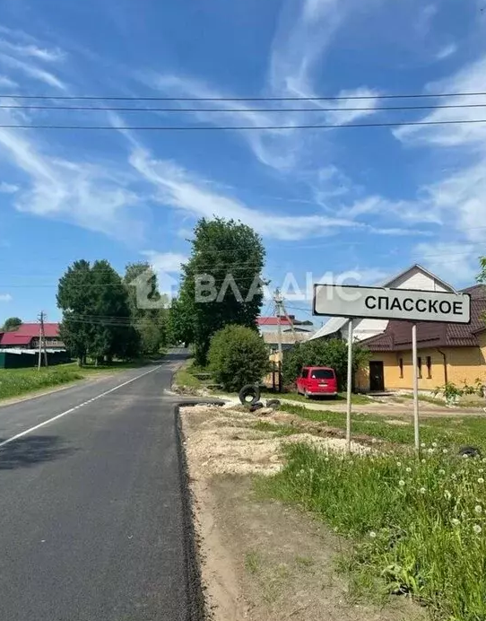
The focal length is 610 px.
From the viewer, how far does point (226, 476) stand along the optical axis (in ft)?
31.7

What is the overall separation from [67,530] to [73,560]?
41.0 inches

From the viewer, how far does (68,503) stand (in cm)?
753

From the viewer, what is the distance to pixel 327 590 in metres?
4.59

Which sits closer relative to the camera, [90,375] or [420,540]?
[420,540]

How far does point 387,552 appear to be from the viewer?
497 centimetres

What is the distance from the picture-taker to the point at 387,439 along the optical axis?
13.8 metres

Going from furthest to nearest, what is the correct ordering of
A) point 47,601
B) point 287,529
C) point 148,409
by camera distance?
point 148,409, point 287,529, point 47,601

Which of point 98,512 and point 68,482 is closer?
point 98,512

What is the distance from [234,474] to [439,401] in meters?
24.2

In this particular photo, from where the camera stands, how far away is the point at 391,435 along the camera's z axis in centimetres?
1456

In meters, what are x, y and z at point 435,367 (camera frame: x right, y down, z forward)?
(10.88, 3.22, 34.31)

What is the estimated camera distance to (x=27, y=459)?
36.0 ft

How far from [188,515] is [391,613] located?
11.5ft

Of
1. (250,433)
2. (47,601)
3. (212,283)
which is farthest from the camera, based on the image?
(212,283)

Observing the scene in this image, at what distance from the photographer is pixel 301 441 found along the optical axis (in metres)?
12.8

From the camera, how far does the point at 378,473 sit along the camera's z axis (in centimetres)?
677

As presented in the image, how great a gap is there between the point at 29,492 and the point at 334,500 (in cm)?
418

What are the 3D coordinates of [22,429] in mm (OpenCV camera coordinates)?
(-5711, 3083, 15802)

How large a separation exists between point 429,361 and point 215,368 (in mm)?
12471

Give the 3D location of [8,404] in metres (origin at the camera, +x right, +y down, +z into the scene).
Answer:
(-9.94, 3.98, 25.82)

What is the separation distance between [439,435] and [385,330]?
29748 mm

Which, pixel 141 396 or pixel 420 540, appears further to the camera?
pixel 141 396
